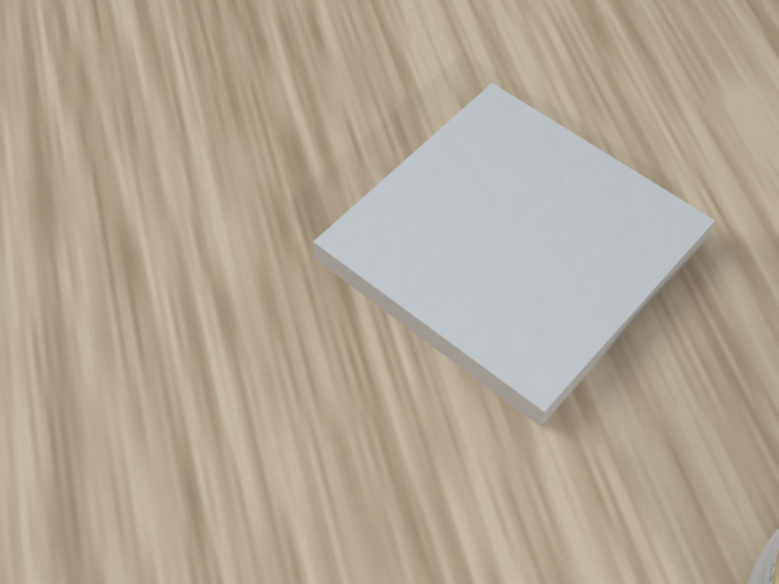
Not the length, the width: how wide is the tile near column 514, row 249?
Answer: 8.1 centimeters
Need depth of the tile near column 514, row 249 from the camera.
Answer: 30.5 centimeters
